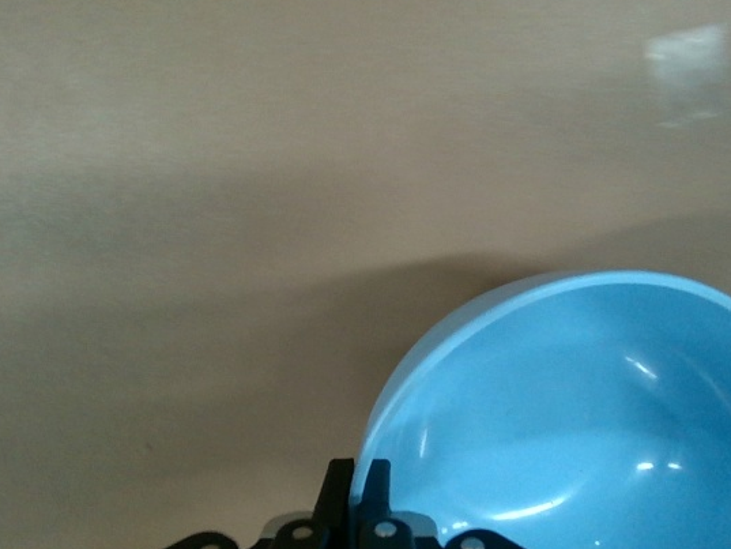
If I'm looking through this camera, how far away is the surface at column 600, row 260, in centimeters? 20.0 cm
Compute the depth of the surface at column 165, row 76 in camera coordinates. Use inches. 7.4 in
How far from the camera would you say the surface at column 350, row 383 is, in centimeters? 21.6 cm
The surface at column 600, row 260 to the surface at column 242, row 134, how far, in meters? 0.142 m
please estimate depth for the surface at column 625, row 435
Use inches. 7.0 in
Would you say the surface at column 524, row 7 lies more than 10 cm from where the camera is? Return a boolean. true
